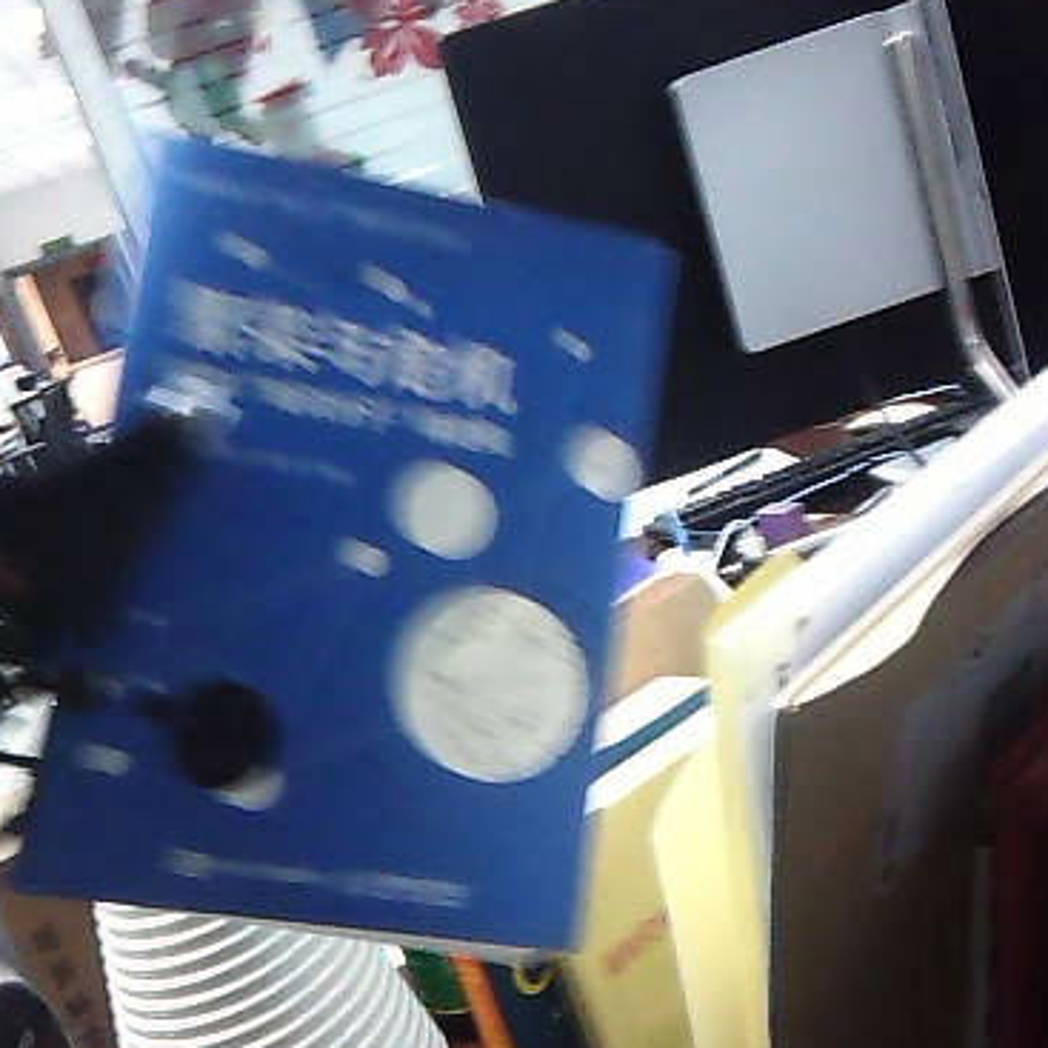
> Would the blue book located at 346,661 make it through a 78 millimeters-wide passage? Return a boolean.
false
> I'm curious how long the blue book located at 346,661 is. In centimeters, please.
22.1 centimeters
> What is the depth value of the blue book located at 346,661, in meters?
0.381 meters
